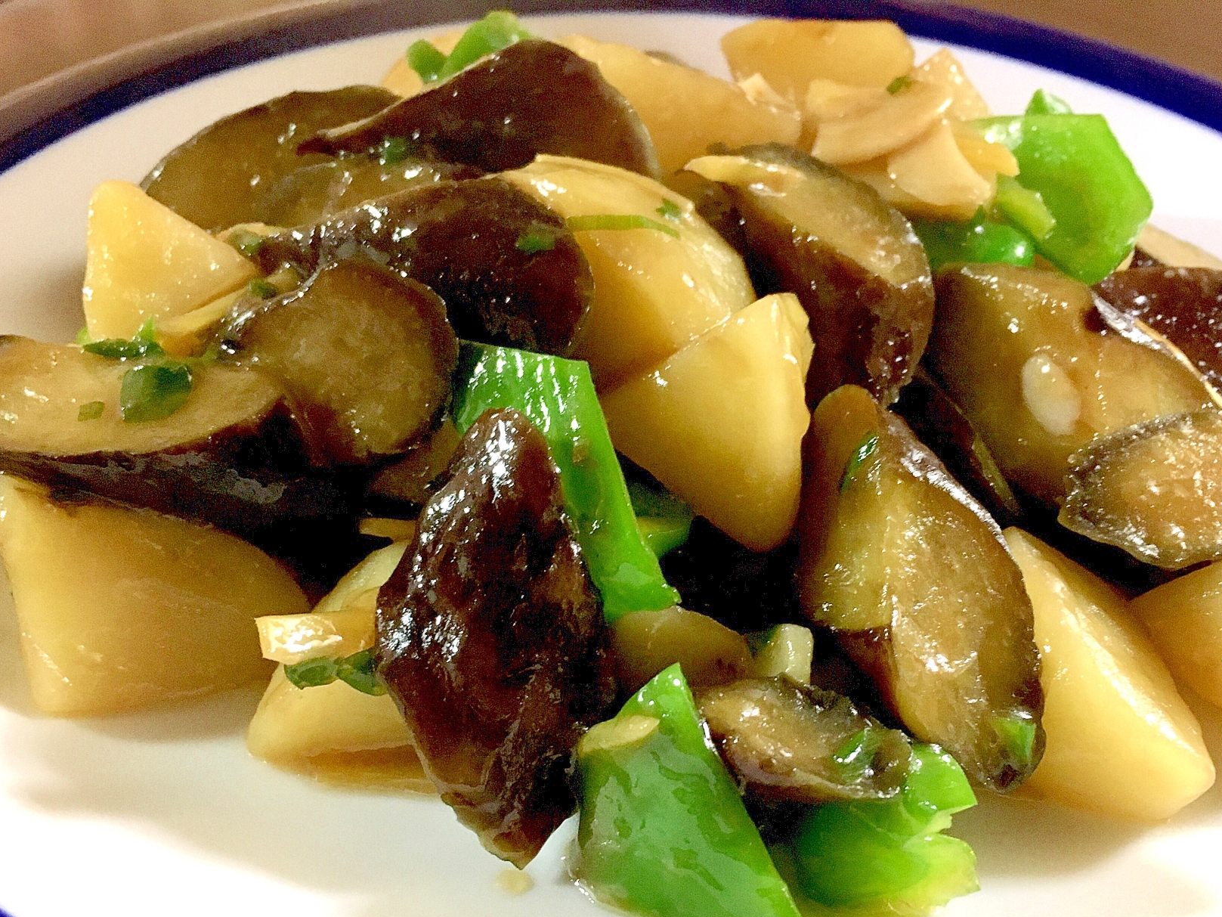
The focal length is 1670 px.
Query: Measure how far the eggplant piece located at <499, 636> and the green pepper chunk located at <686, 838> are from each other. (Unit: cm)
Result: 3.0 centimeters.
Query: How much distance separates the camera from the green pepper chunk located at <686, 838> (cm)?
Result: 18.0 centimeters.
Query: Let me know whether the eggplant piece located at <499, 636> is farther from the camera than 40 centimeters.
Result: No.
